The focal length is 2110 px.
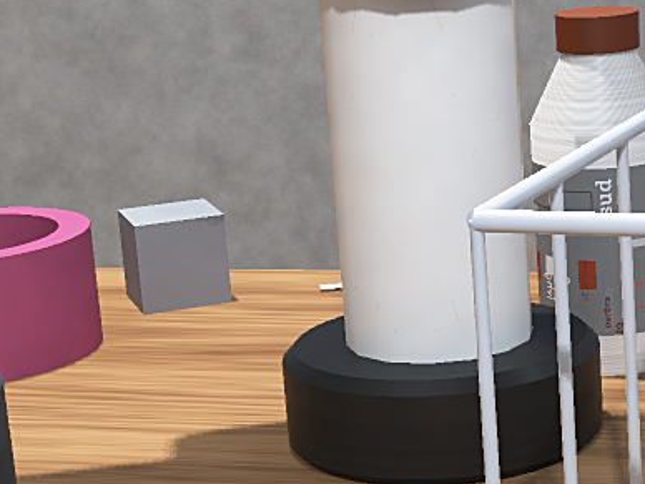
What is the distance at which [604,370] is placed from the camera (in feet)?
2.474

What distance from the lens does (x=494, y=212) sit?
0.443 meters

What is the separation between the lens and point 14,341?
81.0cm

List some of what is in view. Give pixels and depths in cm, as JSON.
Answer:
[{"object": "block", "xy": [175, 256], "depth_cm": 89.2}]

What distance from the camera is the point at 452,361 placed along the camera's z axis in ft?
2.178

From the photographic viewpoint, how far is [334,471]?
66.6 centimetres

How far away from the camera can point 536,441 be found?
65.4 cm

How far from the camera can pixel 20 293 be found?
2.652 ft

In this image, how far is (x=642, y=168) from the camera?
739 mm
